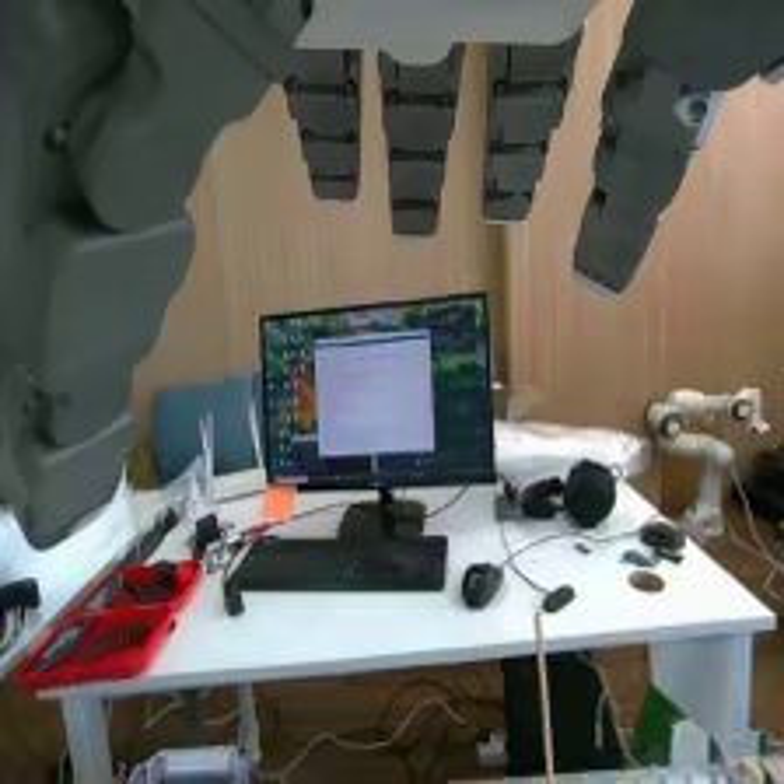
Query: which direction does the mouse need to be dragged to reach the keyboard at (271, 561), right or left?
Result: left
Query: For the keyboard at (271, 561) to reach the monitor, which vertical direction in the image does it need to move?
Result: up
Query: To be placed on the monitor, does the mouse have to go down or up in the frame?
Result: up
